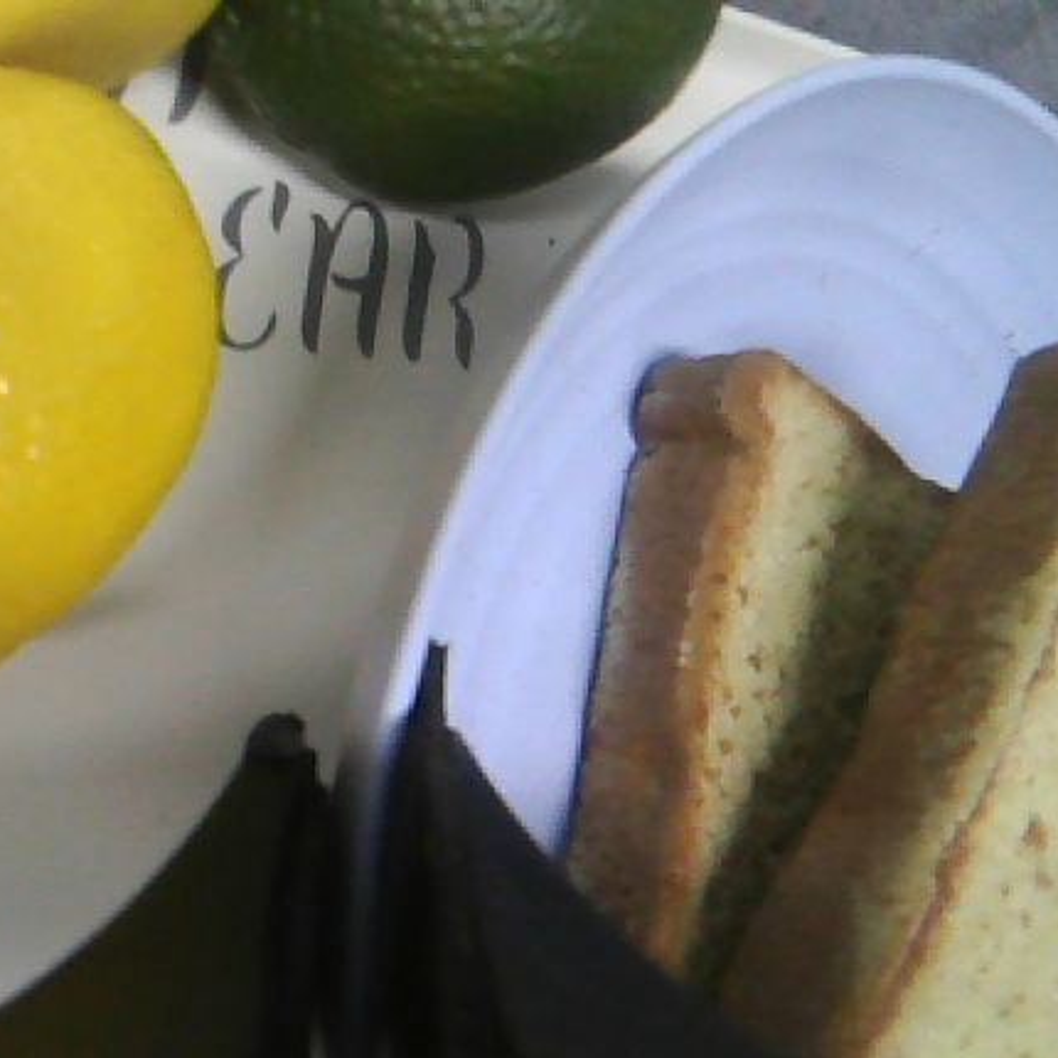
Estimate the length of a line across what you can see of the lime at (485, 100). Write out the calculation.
Actual span ≈ 7.2 cm
Endpoints: (237, 100), (670, 100)
Span in pixels = 670 - 237 = 433 px
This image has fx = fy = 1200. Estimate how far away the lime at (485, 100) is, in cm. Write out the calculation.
Depth = focal length * actual span / span in pixels = 1200 * 7.2 / 433 = 20.0 cm
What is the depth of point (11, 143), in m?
0.133
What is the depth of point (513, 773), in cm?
17.2
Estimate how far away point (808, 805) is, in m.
0.175
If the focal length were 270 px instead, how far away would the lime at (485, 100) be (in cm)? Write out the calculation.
Depth = focal length * actual span / span in pixels = 270 * 7.2 / 433 = 4.5 cm
